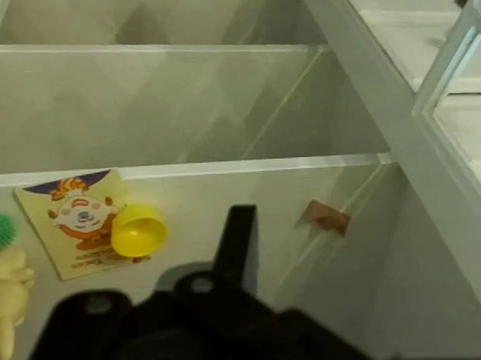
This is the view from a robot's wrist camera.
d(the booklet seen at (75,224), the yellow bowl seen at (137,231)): 7.0 cm
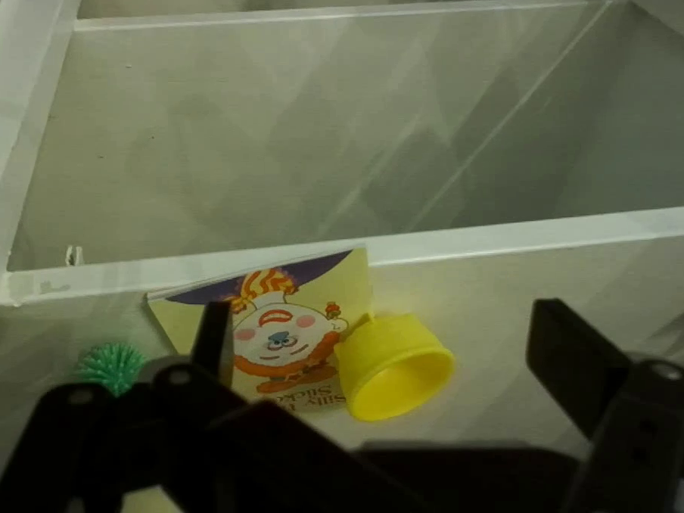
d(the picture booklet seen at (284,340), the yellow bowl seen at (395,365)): 5.9 cm
